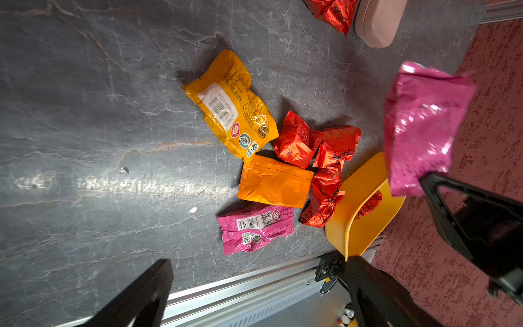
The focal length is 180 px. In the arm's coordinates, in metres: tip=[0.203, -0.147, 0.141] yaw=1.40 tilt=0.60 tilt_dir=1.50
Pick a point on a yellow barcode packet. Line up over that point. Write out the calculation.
Yellow barcode packet: at (238, 118)
Spot straight below the gripper: (189, 169)
Offset right in the image ≈ 0.046 m
Offset up in the image ≈ 0.050 m
Image right, in the arm's axes = (cos(yaw), sin(yaw)) = (cos(1.40), sin(1.40)) = (0.170, 0.985)
Image up, in the arm's axes = (-sin(yaw), cos(yaw)) = (-0.985, 0.170)
Move = offset right · image right + offset up · image up = 0.046 · (0.170, 0.985) + 0.050 · (-0.985, 0.170) = (-0.041, 0.054) m
Target = tip + move = (0.203, -0.147) + (-0.041, 0.054) = (0.162, -0.093) m
Distance to move = √((-0.041)² + 0.054²) = 0.068 m
Lined up before the move (within 0.02 m)? 0.068 ≥ 0.02, so no
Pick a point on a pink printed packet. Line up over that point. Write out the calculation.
Pink printed packet: at (253, 225)
Spot straight below the gripper: (189, 169)
Offset right in the image ≈ 0.059 m
Offset up in the image ≈ -0.078 m
Image right, in the arm's axes = (cos(yaw), sin(yaw)) = (cos(1.40), sin(1.40)) = (0.170, 0.985)
Image up, in the arm's axes = (-sin(yaw), cos(yaw)) = (-0.985, 0.170)
Move = offset right · image right + offset up · image up = 0.059 · (0.170, 0.985) + (-0.078) · (-0.985, 0.170) = (0.087, 0.045) m
Target = tip + move = (0.203, -0.147) + (0.087, 0.045) = (0.290, -0.102) m
Distance to move = √(0.087² + 0.045²) = 0.098 m
Lined up before the move (within 0.02 m)? 0.098 ≥ 0.02, so no
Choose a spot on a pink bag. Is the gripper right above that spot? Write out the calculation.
Pink bag: at (429, 97)
Spot straight below the gripper: (189, 169)
Offset right in the image ≈ 0.185 m
Offset up in the image ≈ 0.068 m
Image right, in the arm's axes = (cos(yaw), sin(yaw)) = (cos(1.40), sin(1.40)) = (0.170, 0.985)
Image up, in the arm's axes = (-sin(yaw), cos(yaw)) = (-0.985, 0.170)
Move = offset right · image right + offset up · image up = 0.185 · (0.170, 0.985) + 0.068 · (-0.985, 0.170) = (-0.036, 0.194) m
Target = tip + move = (0.203, -0.147) + (-0.036, 0.194) = (0.167, 0.047) m
Distance to move = √((-0.036)² + 0.194²) = 0.197 m
Lined up (within 0.02 m)? 0.197 ≥ 0.02, so no
